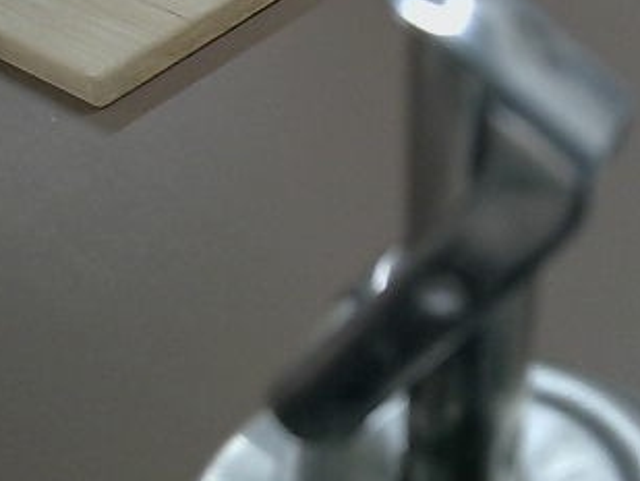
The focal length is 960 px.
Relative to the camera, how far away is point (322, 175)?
0.41 m

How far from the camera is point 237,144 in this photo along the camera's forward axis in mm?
430

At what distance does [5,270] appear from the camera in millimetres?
379

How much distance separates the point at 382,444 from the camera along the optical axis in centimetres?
14.1

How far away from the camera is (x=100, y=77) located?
451 mm

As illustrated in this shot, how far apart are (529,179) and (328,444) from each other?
1.87 inches

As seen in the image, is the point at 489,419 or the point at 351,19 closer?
the point at 489,419

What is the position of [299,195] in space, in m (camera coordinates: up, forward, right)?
(0.018, 0.400, -0.009)

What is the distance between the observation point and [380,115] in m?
0.44

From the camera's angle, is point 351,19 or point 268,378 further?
point 351,19

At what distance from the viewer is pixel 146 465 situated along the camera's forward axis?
0.30 m

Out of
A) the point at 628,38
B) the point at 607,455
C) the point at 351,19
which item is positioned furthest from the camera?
the point at 351,19

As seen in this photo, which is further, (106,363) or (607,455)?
(106,363)

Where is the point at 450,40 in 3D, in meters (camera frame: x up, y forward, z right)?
(0.022, 0.105, 0.014)

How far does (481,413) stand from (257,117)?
33.4 cm

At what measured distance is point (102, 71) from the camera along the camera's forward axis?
453 millimetres

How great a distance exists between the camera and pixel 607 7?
0.49 m

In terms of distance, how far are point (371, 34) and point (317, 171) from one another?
112 mm

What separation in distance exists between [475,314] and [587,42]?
1.285 feet

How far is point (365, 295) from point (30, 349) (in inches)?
9.95

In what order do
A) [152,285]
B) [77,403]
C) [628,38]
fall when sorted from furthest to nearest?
[628,38] → [152,285] → [77,403]

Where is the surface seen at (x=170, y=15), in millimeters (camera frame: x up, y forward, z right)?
(111, 486, -74)
